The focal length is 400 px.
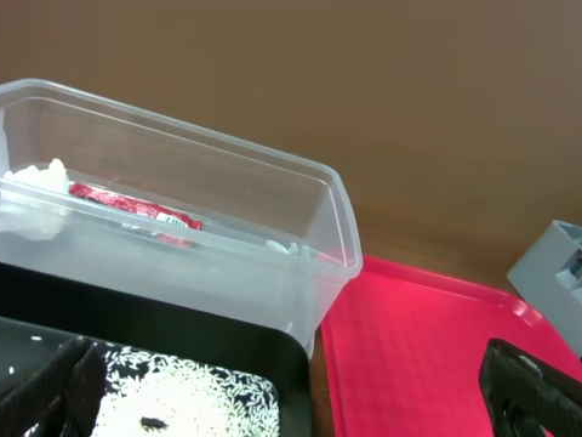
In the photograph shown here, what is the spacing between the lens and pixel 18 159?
36.9cm

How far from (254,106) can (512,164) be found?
42.7 cm

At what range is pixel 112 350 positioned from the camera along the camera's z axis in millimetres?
271

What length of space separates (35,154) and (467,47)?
1.811 feet

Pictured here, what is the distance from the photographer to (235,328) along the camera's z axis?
0.28 metres

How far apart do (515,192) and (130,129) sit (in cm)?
61.0

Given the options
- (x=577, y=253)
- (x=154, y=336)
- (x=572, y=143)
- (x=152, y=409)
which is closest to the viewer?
(x=152, y=409)

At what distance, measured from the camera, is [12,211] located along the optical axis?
24.1 cm

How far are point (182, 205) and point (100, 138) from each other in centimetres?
10.4

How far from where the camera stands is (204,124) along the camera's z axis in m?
0.59

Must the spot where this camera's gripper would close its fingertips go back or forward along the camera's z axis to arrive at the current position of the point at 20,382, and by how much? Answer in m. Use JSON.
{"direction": "back", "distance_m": 0.025}

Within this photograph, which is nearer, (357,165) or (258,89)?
(258,89)

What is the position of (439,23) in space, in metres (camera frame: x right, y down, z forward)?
(0.201, -0.263, 0.528)

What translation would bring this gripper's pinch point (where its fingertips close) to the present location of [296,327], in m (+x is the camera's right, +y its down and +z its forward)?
(0.004, 0.046, 0.193)

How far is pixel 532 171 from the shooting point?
2.119 feet

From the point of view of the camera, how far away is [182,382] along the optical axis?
26.6cm

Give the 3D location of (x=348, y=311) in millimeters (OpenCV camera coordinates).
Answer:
(57, 92, 389)

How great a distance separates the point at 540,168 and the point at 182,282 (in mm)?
628

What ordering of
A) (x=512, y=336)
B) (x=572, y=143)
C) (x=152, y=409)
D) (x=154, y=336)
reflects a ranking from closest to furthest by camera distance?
(x=152, y=409) < (x=154, y=336) < (x=512, y=336) < (x=572, y=143)

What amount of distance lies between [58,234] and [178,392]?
0.13 metres

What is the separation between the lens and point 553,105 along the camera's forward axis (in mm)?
591

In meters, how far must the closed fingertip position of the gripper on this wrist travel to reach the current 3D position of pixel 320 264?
0.16

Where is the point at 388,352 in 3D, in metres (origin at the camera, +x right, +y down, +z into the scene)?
(0.089, 0.122, 0.356)

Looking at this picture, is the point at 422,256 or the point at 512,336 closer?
the point at 512,336

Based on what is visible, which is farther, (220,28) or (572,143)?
(572,143)

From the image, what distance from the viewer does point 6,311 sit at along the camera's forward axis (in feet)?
0.87

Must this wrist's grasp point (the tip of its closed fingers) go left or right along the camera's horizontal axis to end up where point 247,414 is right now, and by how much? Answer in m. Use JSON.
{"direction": "left", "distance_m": 0.028}
